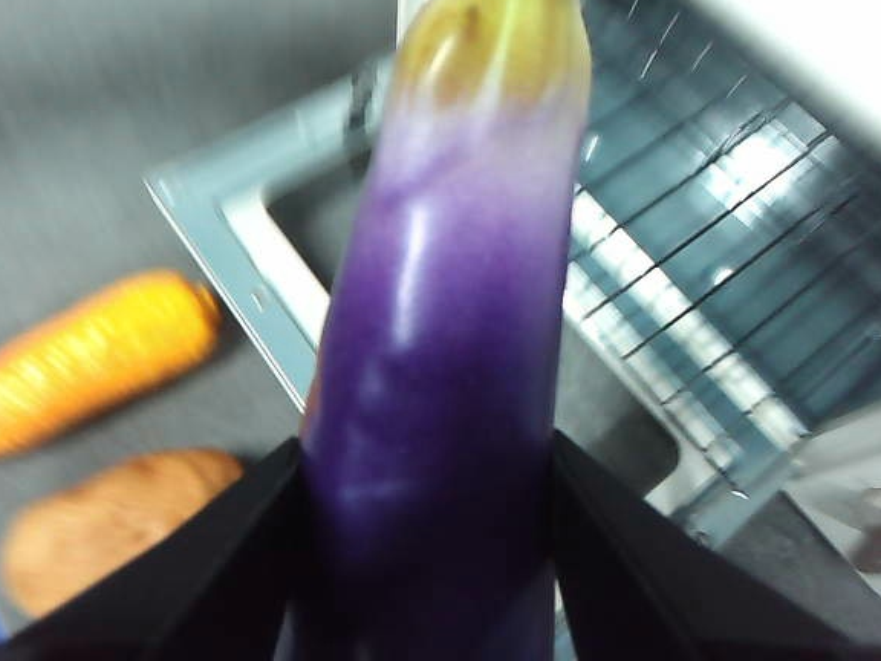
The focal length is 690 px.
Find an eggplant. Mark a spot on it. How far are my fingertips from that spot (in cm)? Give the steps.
Where the fingertips would meet: pixel (426, 457), depth ~ 12.3 cm
Eggplant: pixel (447, 357), depth ~ 9.6 cm
Ahead = object depth - fingertip depth = 9.6 - 12.3 = -2.7 cm
Right of the fingertips ~ 0.3 cm
Down from the fingertips ~ -2.0 cm
Total distance = sqrt(ahead**2 + right**2 + down**2) = sqrt((-2.7)**2 + 0.3**2 + (-2.0)**2) = 3.4 cm
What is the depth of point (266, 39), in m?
0.44
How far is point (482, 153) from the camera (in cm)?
9.9
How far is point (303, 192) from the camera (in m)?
0.39
